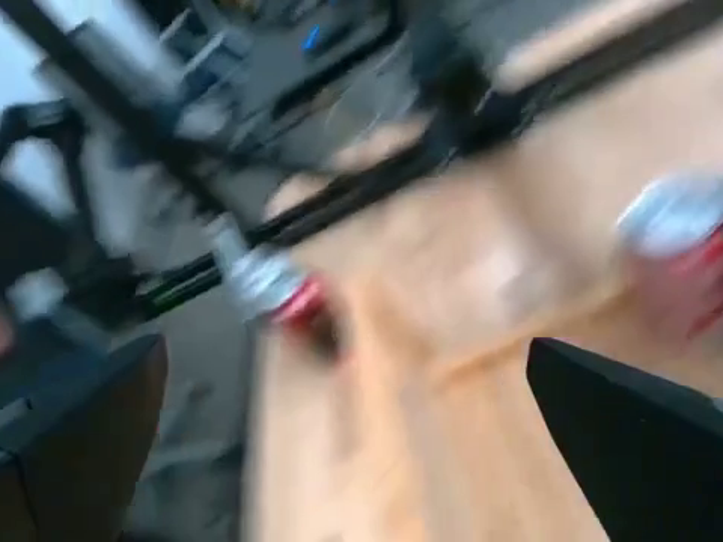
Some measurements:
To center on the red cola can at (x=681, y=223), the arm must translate right.
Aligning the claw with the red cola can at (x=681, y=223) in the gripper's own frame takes 21.7 cm to the right and 2.2 cm down.
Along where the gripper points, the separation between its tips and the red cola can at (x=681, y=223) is 19.5 cm.
